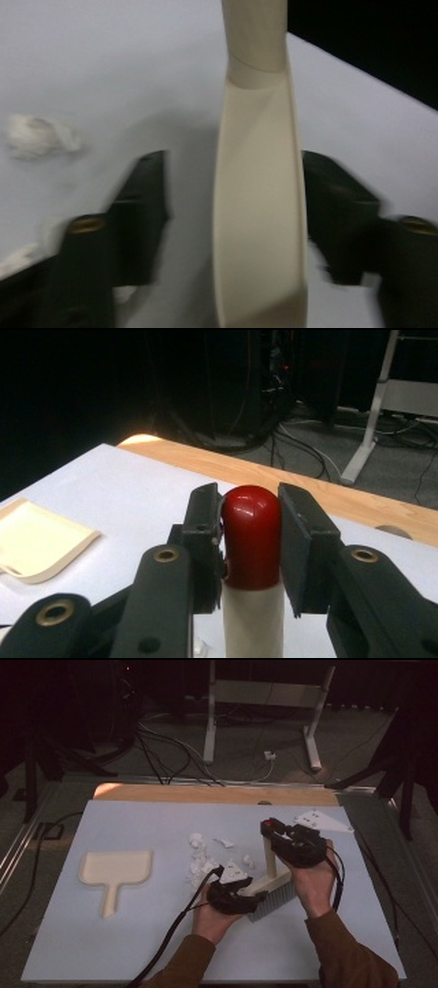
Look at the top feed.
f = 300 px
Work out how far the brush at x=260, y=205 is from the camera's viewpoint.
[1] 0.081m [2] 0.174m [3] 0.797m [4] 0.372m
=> 1
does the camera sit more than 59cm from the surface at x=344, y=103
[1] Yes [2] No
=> 2
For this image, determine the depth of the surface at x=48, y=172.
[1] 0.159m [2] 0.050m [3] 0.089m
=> 1
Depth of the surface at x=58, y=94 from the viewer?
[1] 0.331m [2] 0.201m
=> 2
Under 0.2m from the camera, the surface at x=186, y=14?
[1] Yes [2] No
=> 2
